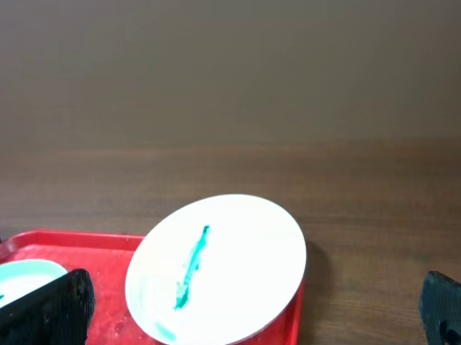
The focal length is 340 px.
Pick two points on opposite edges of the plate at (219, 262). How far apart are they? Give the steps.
Real size ≈ 17.7 cm
Edges: (131, 314), (299, 230)
Size in the image = √((299 - 131)² + (314 - 230)²) = 188 px
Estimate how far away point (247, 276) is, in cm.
34.2
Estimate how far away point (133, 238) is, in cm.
41.6
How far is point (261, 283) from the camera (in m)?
0.33
